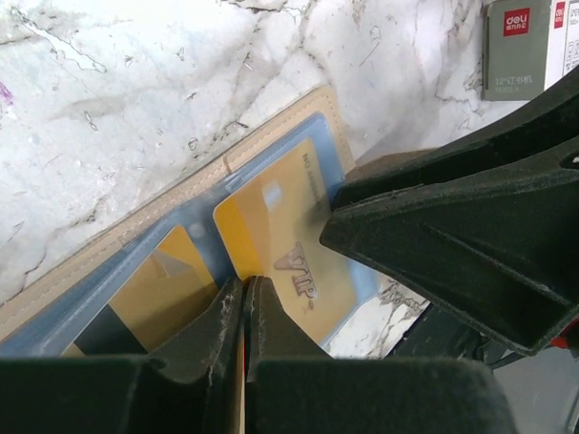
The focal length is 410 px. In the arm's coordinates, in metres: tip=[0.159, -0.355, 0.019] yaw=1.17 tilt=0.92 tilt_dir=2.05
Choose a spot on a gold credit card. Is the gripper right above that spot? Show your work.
Gold credit card: pixel (270, 218)
Spot straight below the gripper: (237, 281)
Gap right in the image ≈ 0.014 m
Gap up in the image ≈ 0.022 m
Image right, in the arm's axes = (cos(yaw), sin(yaw)) = (cos(1.17), sin(1.17)) = (0.390, 0.921)
Image up, in the arm's axes = (-sin(yaw), cos(yaw)) = (-0.921, 0.390)
Move = gap right × image right + gap up × image up = 0.014 × (0.390, 0.921) + 0.022 × (-0.921, 0.390) = (-0.015, 0.021) m
New position = tip + move = (0.159, -0.355) + (-0.015, 0.021) = (0.144, -0.334) m
Distance to move = √((-0.015)² + 0.021²) = 0.026 m
Lined up (within 0.02 m)? 0.026 ≥ 0.02, so no
